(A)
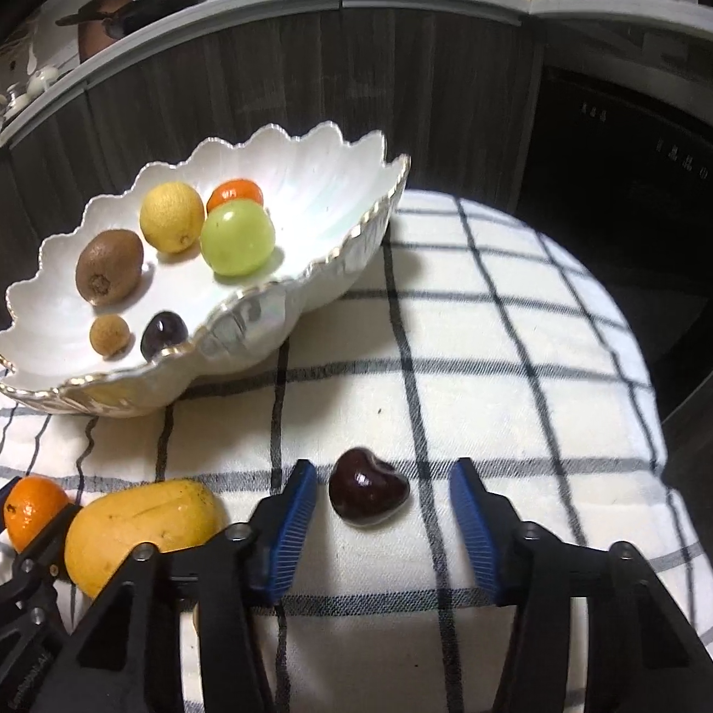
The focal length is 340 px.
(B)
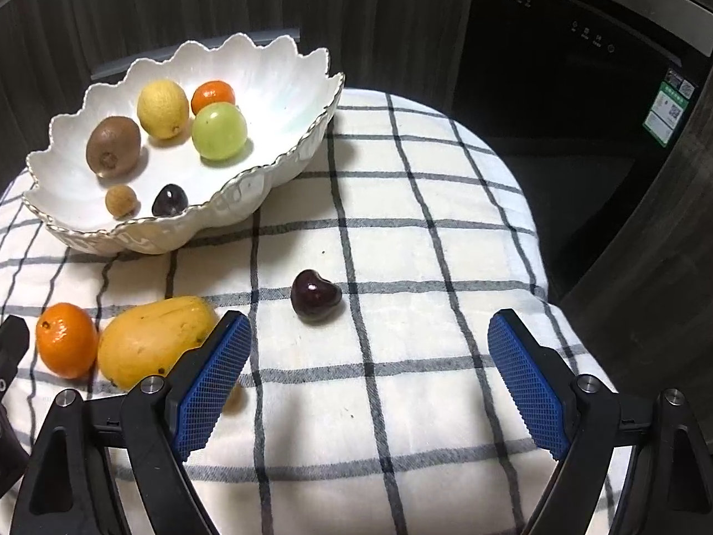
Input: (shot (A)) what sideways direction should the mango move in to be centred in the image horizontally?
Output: right
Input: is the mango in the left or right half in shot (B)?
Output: left
